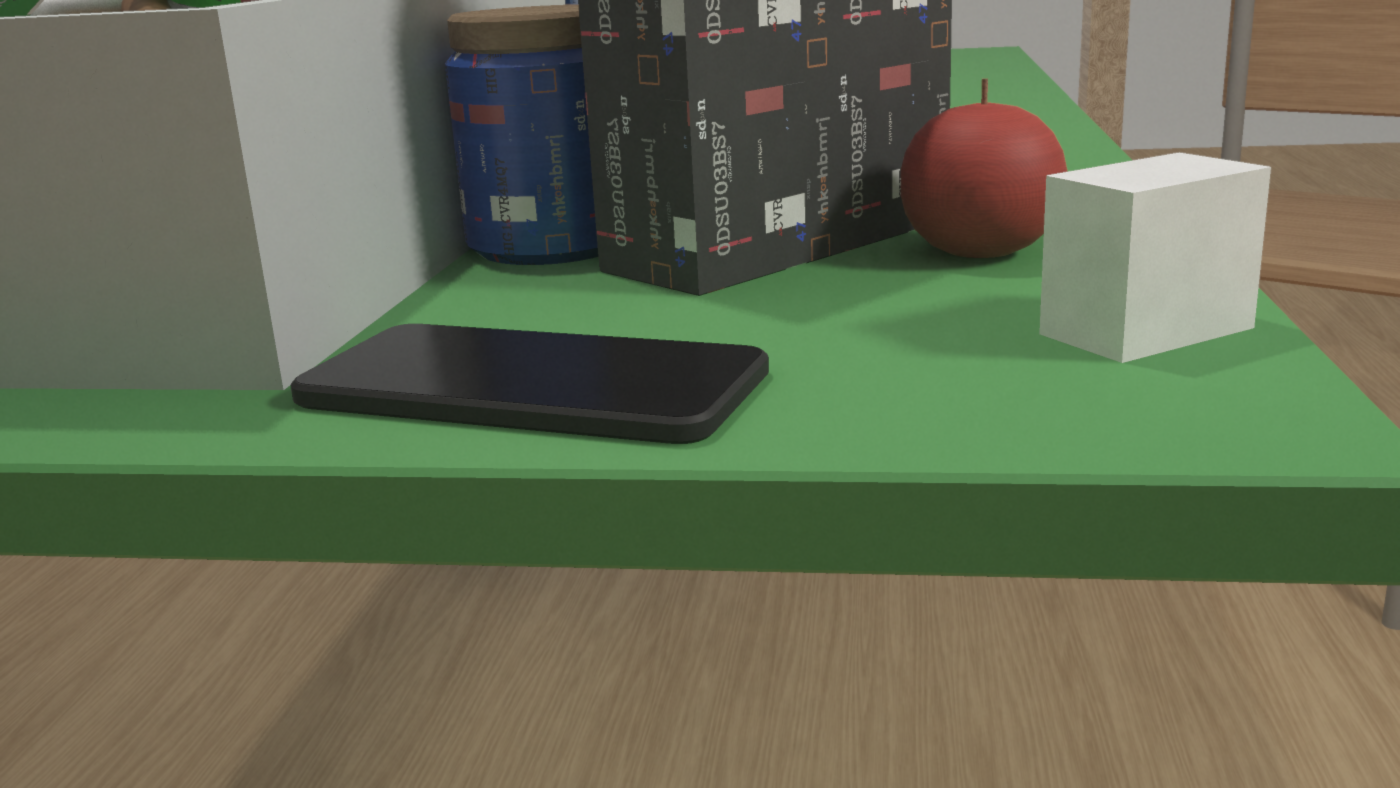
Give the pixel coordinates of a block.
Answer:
(1152, 253)

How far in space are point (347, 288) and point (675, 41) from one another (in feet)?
0.493

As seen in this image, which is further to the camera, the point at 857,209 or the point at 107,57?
the point at 857,209

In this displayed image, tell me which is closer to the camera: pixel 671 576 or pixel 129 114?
pixel 129 114

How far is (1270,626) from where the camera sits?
1.633 metres

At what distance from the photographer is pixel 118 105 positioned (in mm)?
391

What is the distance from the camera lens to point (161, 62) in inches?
15.12

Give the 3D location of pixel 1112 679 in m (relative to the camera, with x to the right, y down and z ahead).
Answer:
(0.499, 0.346, 1.539)

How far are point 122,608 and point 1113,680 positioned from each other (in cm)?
136.6

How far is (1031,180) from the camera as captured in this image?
49.5 centimetres

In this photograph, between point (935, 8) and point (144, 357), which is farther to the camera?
point (935, 8)

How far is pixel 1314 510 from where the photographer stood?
0.317 meters

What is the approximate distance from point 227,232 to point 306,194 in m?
0.039

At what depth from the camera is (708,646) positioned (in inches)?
65.21

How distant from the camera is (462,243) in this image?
583 mm

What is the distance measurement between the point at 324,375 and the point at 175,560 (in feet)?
5.688

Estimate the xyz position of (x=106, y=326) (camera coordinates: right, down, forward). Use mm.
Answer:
(-196, -22, 419)

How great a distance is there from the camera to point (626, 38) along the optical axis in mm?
487
